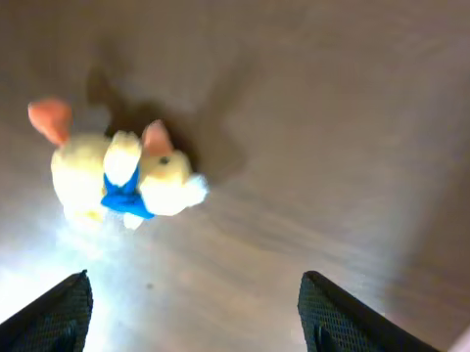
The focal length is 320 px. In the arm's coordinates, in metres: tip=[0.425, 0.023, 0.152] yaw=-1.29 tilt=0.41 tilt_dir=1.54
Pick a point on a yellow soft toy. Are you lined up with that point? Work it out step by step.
Yellow soft toy: at (123, 175)
Where the gripper would land: (280, 157)
Offset right in the image ≈ -0.095 m
Offset up in the image ≈ -0.007 m
Image right, in the arm's axes = (cos(yaw), sin(yaw)) = (cos(-1.29), sin(-1.29)) = (0.277, -0.961)
Image up, in the arm's axes = (-sin(yaw), cos(yaw)) = (0.961, 0.277)
Move = offset right × image right + offset up × image up = -0.095 × (0.277, -0.961) + (-0.007) × (0.961, 0.277) = (-0.033, 0.089) m
Target = tip + move = (0.425, 0.023) + (-0.033, 0.089) = (0.392, 0.112) m
Distance to move = √((-0.033)² + 0.089²) = 0.095 m
Lined up (within 0.02 m)? 0.095 ≥ 0.02, so no
